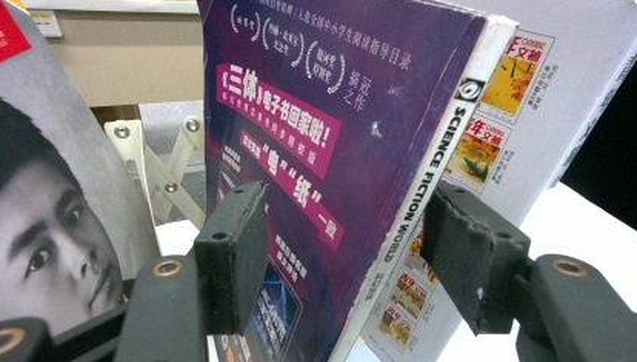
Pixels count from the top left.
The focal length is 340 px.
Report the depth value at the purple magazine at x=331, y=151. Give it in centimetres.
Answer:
It's roughly 9.4 cm from the lens.
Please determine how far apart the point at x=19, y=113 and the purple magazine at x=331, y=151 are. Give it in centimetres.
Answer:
Roughly 16.8 cm in a straight line.
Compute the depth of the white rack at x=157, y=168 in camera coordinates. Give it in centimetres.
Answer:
Looks like 26.4 cm.
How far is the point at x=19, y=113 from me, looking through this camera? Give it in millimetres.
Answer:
About 163 mm.
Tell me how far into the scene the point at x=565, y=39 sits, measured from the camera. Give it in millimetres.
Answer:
116 mm.
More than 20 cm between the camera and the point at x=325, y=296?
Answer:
No.
